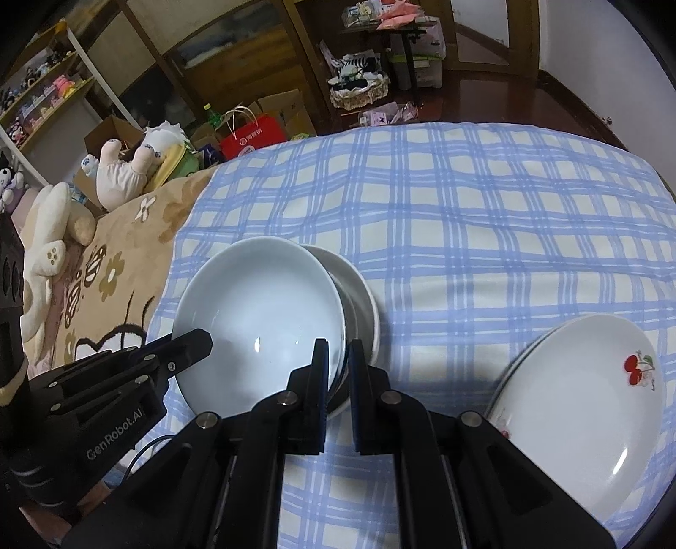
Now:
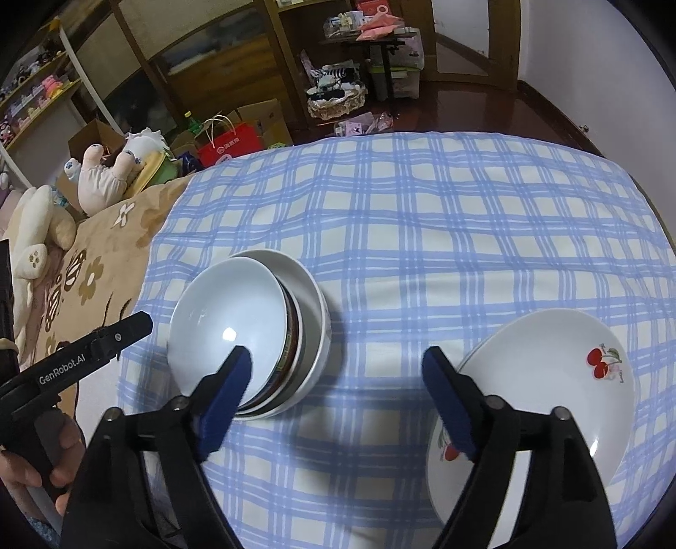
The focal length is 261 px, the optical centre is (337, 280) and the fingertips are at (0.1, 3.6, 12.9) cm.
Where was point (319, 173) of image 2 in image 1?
[353, 164]
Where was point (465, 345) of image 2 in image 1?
[511, 349]
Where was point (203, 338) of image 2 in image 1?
[236, 340]
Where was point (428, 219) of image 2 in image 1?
[470, 215]
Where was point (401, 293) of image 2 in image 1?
[448, 293]
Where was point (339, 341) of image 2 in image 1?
[384, 344]
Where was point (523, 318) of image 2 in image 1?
[568, 323]
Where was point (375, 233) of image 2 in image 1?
[418, 228]
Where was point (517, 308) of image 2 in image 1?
[560, 310]
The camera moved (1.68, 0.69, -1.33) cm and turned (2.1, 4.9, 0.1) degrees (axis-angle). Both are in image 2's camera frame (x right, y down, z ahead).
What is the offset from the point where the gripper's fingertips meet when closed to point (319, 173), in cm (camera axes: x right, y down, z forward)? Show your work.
In image 1: (353, 164)
Lens distortion: too large to triangulate
Estimated depth: about 30.7 cm
Right of the camera: about -2.3 cm
Down from the camera: about -13.4 cm
Offset = (right, down, depth) - fingertips = (-2.3, -13.4, 30.7) - (0.1, 3.6, 12.9) = (-2.4, -17.0, 17.8) cm
Would closing now pinch that exact spot? no
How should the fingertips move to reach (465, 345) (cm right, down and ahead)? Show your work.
In image 1: (511, 349)
Lens distortion: too large to triangulate
Estimated depth: about 18.2 cm
Right of the camera: about 10.0 cm
Down from the camera: about 5.1 cm
Offset = (right, down, depth) - fingertips = (10.0, 5.1, 18.2) - (0.1, 3.6, 12.9) = (9.9, 1.5, 5.3) cm
Would closing now pinch that exact spot? no
